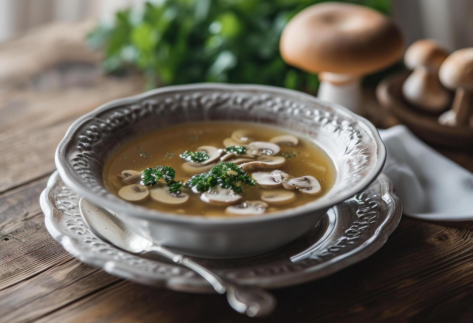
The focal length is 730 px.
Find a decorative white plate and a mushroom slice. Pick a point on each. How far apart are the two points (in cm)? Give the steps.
Decorative white plate: at (261, 271), depth ~ 45.0 cm
Mushroom slice: at (247, 208), depth ~ 48.4 cm
Difference in the image plane ~ 3.8 cm
Depth difference = 48.4 - 45.0 = 3.4 cm
Straight-line distance = sqrt(difference in the image plane**2 + depth difference**2) = sqrt(3.8**2 + 3.4**2) = 5.1 cm
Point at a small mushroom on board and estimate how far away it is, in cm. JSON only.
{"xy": [426, 76], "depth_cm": 73.6}
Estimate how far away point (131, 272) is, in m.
0.440
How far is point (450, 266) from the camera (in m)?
0.499
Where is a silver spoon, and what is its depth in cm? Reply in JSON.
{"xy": [144, 245], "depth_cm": 48.1}
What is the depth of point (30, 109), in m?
0.754
